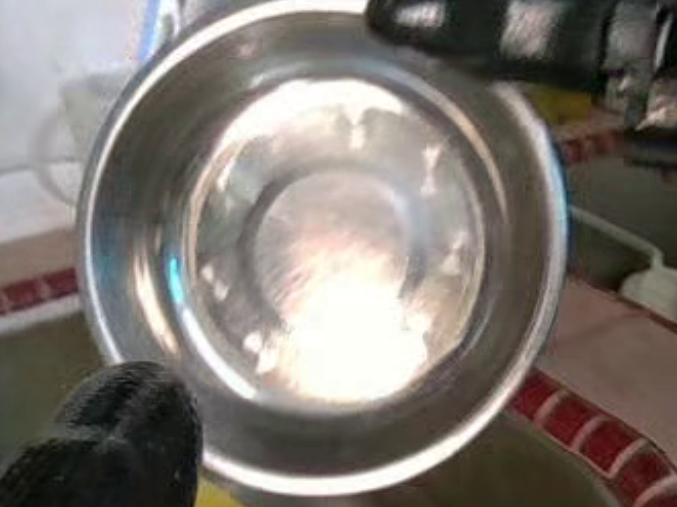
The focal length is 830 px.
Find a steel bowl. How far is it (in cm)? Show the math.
Pixel: (323, 216)
Endpoints: (107, 123), (520, 378)
Size in the image = √((520 − 107)² + (378 − 123)²) = 485 px
Actual size ≈ 14.4 cm
Distance = focal length × actual size / size in the image = 830 × 14.4 / 485 = 24.6 cm
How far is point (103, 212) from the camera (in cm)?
25.2
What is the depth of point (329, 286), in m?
0.27
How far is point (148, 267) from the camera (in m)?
0.26
